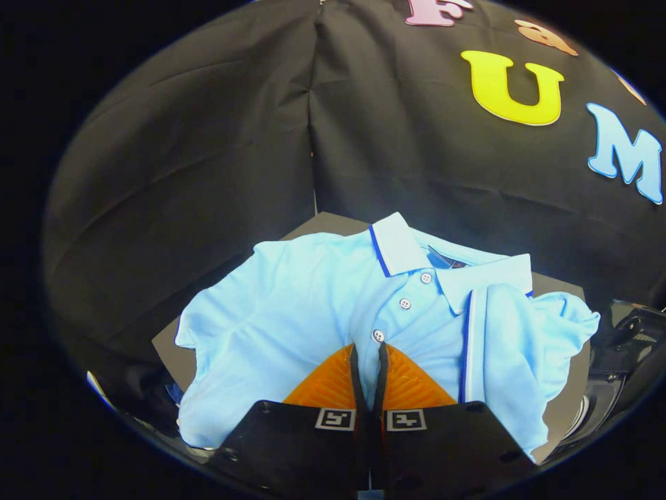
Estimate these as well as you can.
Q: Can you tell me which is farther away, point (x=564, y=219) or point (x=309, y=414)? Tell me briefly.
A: Farther: point (x=564, y=219)
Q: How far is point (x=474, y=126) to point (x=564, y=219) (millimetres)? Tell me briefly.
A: Around 438mm.
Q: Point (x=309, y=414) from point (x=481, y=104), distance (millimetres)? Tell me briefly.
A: Best guess: 756mm.
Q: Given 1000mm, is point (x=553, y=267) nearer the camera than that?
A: yes
